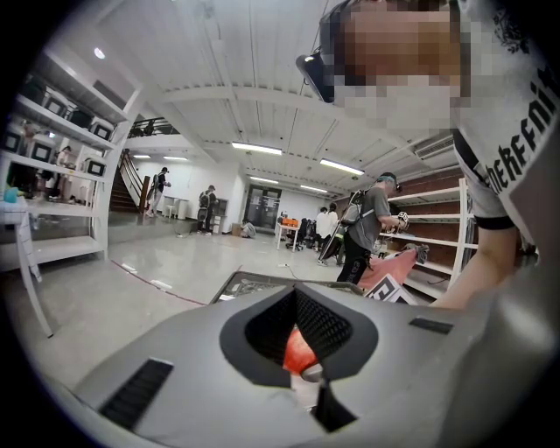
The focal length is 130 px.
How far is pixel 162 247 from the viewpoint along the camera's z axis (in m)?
1.964

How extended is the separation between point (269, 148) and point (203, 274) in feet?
9.139

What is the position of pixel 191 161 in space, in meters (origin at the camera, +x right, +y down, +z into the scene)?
(-3.484, -2.313, 4.055)

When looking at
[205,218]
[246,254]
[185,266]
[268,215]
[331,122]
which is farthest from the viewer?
[268,215]

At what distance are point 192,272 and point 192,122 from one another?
342.1 centimetres

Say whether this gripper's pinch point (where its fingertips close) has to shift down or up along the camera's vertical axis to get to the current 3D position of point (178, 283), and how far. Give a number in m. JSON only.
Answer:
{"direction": "down", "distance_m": 0.665}

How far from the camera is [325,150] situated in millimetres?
3059

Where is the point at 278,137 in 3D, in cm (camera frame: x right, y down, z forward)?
(-14.3, -208.0, 287.4)

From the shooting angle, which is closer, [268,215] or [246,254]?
[246,254]

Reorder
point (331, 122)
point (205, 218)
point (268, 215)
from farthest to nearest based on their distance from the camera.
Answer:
1. point (268, 215)
2. point (205, 218)
3. point (331, 122)

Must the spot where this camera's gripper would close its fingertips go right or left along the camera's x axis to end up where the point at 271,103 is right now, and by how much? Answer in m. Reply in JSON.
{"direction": "left", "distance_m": 0.235}

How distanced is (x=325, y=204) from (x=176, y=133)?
5956 millimetres

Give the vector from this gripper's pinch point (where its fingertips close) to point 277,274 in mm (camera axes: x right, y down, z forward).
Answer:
(-122, 810, 2027)

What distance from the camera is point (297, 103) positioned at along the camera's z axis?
159.2 cm

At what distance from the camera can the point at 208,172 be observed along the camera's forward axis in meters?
4.177

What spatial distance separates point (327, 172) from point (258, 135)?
2.433 meters

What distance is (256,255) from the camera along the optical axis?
113.67 inches

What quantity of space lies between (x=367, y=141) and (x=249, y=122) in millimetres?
2565

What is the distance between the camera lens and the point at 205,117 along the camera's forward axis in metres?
2.239

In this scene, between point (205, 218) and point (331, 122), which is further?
point (205, 218)

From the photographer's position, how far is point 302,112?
1.962 metres

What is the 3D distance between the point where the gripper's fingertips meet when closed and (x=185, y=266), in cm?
221.5

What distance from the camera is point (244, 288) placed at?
44.9cm

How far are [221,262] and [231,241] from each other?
143.6 centimetres

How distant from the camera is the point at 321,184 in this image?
483.2cm

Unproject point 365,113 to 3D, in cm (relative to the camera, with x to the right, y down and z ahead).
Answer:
(131.7, -180.0, 157.4)

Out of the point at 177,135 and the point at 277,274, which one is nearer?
the point at 277,274
